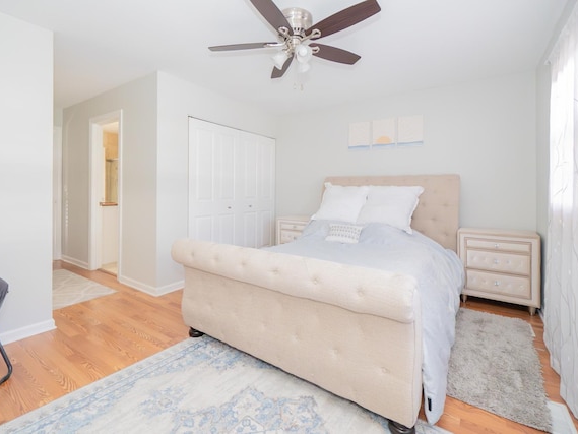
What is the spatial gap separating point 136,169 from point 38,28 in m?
1.39

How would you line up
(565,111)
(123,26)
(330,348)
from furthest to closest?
(123,26) → (565,111) → (330,348)

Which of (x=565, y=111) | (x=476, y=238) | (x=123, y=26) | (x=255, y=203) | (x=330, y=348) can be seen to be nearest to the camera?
(x=330, y=348)

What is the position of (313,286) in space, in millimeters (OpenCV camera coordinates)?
(115, 331, 1404)

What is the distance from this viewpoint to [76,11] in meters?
2.05

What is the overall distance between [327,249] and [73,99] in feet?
13.2

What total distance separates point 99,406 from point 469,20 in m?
3.34

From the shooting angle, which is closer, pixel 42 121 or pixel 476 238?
pixel 42 121

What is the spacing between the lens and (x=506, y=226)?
306cm

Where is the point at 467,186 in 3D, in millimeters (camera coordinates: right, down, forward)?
(1959, -334, 3251)

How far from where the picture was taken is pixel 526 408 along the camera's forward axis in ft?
4.98

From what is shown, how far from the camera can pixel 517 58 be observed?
2697mm

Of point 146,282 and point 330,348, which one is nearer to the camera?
point 330,348

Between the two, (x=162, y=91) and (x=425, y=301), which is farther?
(x=162, y=91)

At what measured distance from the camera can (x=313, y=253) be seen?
7.38ft

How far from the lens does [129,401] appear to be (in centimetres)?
150

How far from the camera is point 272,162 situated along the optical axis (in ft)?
15.3

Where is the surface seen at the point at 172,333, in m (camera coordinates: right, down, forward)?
(-0.91, 0.91, 2.27)

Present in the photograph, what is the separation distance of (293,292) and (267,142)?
3.42 metres

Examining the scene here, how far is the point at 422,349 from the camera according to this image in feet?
4.38

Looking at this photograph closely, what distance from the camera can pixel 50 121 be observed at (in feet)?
7.55

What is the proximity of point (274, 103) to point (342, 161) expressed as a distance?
48.6 inches

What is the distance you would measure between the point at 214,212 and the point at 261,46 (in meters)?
2.21
